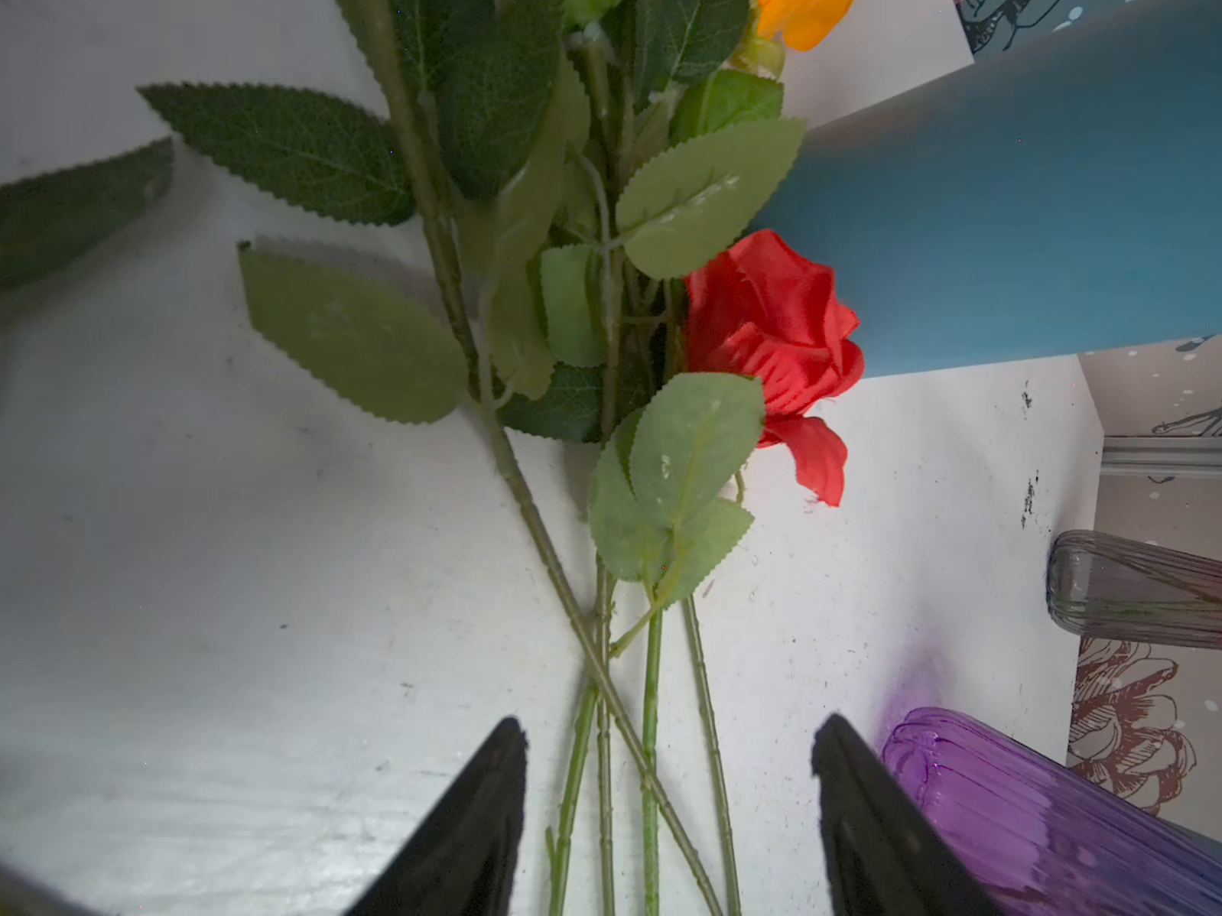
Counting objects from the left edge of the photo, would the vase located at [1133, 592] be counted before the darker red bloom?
no
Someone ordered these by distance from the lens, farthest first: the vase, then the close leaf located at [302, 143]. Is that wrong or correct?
correct
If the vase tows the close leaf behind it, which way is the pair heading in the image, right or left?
right
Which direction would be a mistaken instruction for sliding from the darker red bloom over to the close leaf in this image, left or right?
right
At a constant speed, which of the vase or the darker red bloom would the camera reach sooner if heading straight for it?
the darker red bloom
